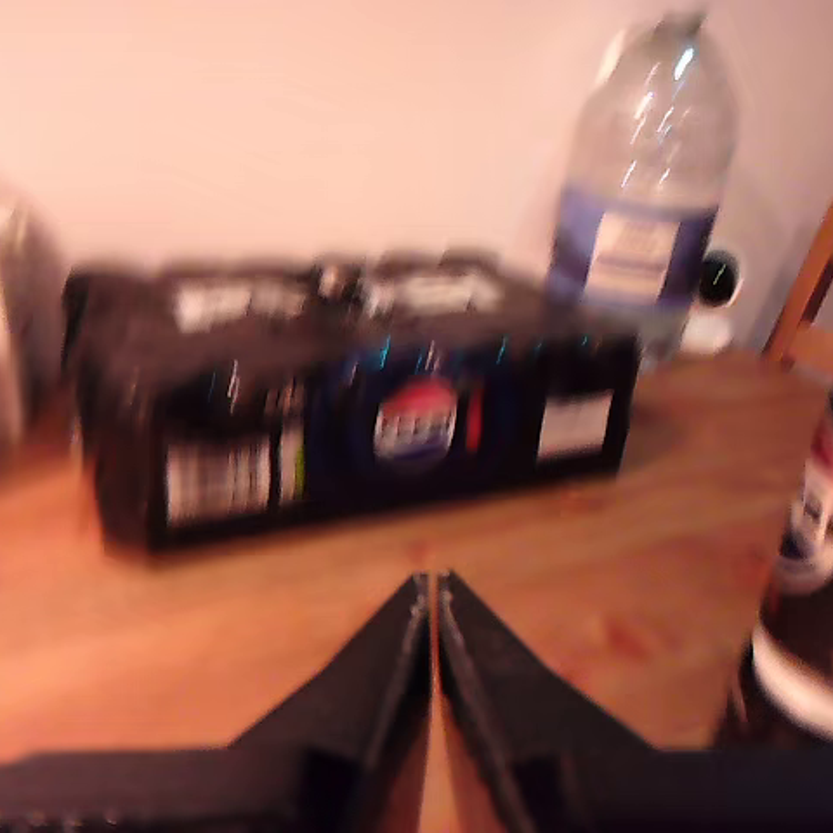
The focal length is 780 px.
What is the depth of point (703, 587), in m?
0.507
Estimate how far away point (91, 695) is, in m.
0.388
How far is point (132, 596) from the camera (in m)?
0.453
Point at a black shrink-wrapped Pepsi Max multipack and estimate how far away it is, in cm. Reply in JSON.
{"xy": [252, 394], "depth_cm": 45.3}
